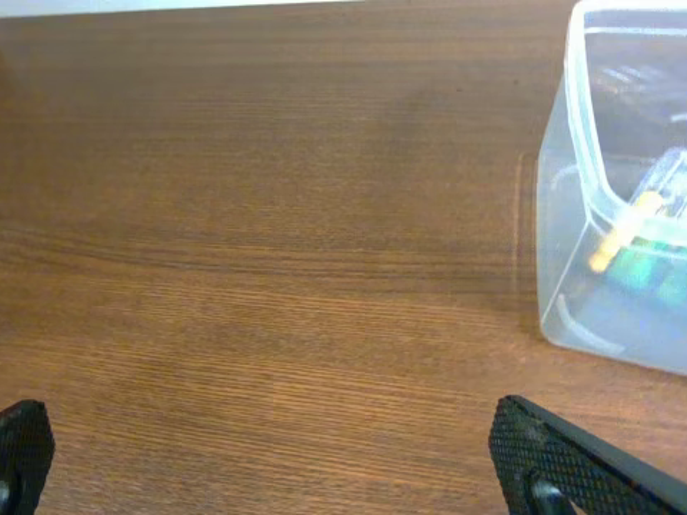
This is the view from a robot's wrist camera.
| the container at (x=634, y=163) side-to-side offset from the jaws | right: 243 mm |
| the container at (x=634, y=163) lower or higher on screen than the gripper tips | higher |
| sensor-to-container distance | 311 mm |
